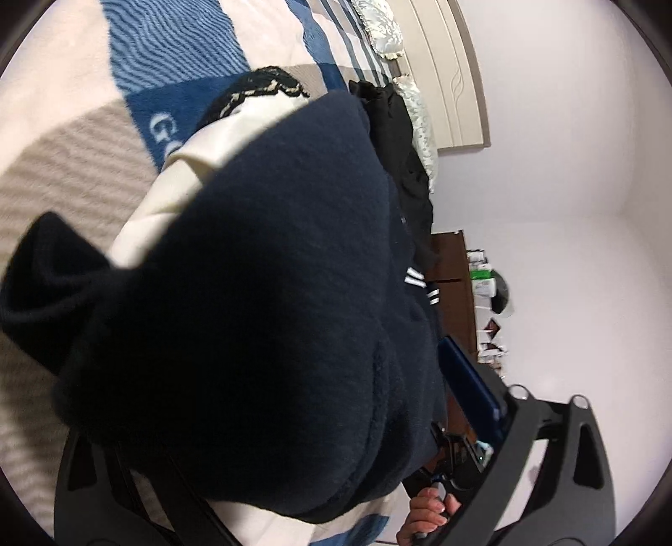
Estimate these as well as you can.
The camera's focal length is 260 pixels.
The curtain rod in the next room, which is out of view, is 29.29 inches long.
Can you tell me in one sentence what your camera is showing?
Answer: A dark navy garment fills much of the view above a bed with a patterned blanket, with black gripper parts at the edges of the picture.
Calculate the distance from pixel 478,382 to the brown cabinet at 455,285. Use centimeters. Answer in a sentence.
Answer: The direct distance between pixel 478,382 and the brown cabinet at 455,285 works out to 121cm.
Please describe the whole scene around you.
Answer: You are in a bedroom, seen at a tilt, with dark and cream-coloured clothing over a bed covered by a blue, beige and white blanket. Behind it are pillows, a cream headboard, pale walls and a brown piece of furniture with small items on top. A hand is visible near the bottom, beside the black gripper parts.
I need to know which of the brown cabinet at 455,285 and pixel 473,209 is farther from the camera. Answer in a sentence.
Answer: For the brown cabinet at 455,285 versus pixel 473,209, the deeper object is pixel 473,209.
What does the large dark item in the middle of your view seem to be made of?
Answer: Soft fabric
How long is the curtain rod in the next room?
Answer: 29.29 inches
Quick one: depth of pixel 459,216 in centimeters? Answer in a sentence.
Answer: From the lens, pixel 459,216 is about 194cm away.
